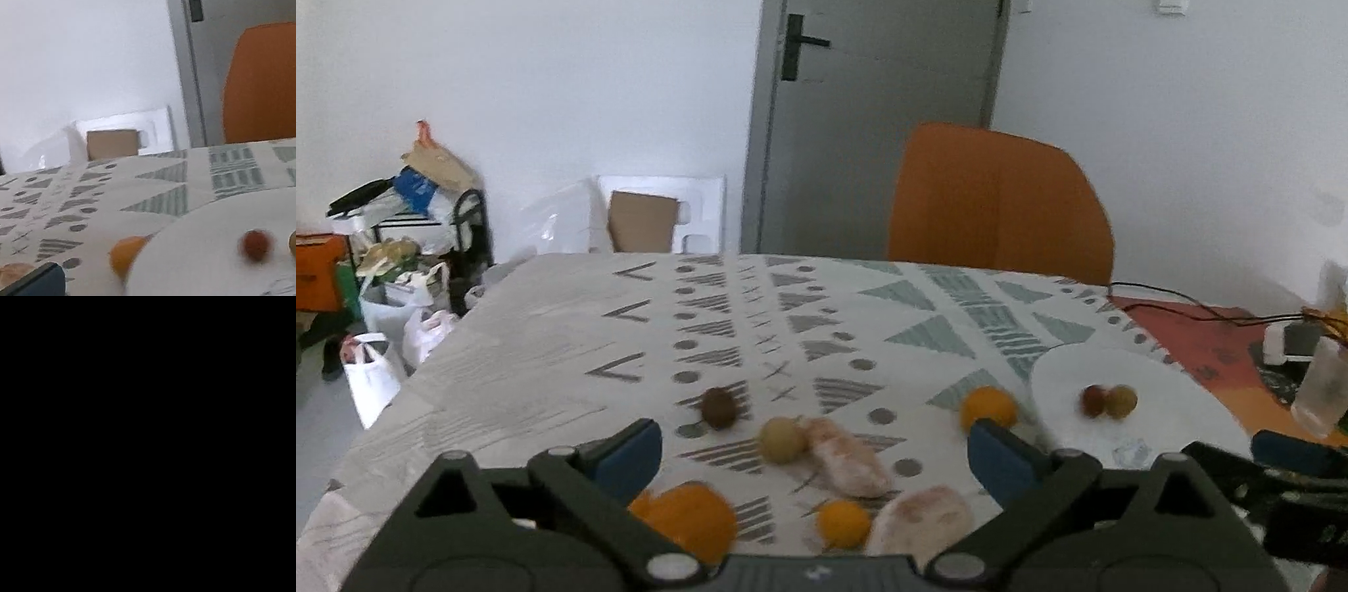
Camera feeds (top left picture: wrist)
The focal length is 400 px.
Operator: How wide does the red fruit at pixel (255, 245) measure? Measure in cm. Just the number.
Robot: 2.5
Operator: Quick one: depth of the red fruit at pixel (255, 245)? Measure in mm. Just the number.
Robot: 291
